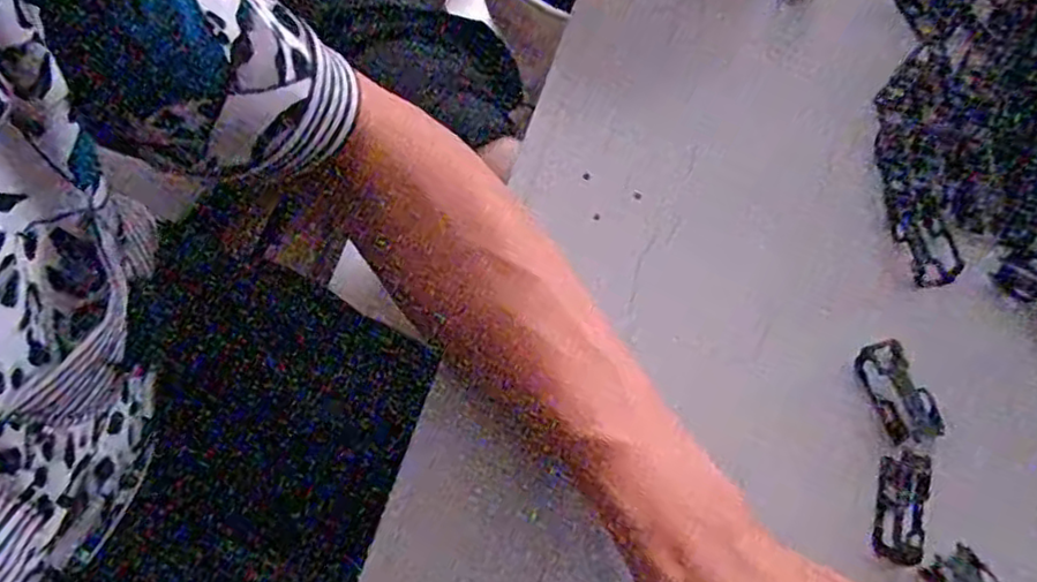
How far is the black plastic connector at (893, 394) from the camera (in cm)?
30.4
